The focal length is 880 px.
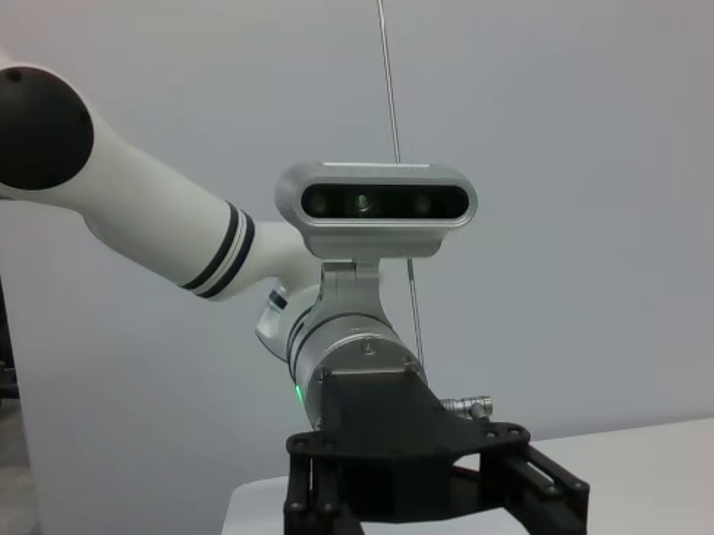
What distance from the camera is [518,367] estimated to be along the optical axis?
33.95 inches

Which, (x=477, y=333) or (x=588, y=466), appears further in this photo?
(x=477, y=333)

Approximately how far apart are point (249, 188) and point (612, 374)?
0.394 meters

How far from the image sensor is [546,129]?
0.838 m

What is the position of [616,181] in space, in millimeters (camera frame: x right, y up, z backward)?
(248, 83, -846)

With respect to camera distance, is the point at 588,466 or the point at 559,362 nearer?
the point at 588,466

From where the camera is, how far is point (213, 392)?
0.857m

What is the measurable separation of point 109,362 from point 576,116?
1.643 feet

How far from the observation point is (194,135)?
82.7 centimetres

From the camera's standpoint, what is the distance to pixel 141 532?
86.9 centimetres

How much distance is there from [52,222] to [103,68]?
150 mm

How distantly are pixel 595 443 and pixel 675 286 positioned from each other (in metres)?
0.174

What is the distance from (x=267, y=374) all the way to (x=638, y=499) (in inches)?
14.20

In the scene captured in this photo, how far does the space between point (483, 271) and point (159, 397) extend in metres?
0.333

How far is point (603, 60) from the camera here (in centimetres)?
83.2

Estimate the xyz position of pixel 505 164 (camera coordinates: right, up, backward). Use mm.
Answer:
(141, 98, -841)

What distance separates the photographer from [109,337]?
33.48 inches

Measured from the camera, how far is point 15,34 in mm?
812

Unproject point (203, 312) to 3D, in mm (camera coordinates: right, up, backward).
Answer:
(-147, -43, -851)

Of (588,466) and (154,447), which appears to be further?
(154,447)

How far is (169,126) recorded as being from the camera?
0.826 meters
